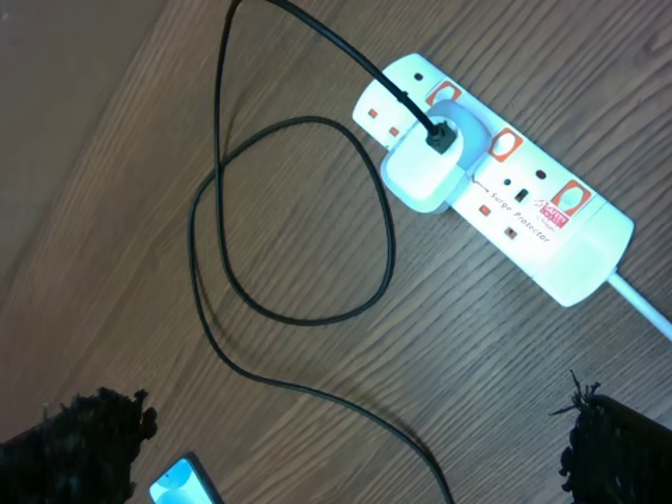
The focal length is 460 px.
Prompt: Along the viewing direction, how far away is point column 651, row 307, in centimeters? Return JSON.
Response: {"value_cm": 26.9}

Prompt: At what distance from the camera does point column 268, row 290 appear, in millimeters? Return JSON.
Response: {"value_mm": 408}

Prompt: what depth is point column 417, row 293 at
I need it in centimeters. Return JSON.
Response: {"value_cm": 34.3}

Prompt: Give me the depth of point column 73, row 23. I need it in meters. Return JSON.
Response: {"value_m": 0.422}

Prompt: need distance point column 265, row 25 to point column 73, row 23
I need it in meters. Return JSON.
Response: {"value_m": 0.178}

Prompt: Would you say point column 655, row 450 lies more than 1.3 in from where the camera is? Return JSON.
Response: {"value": true}

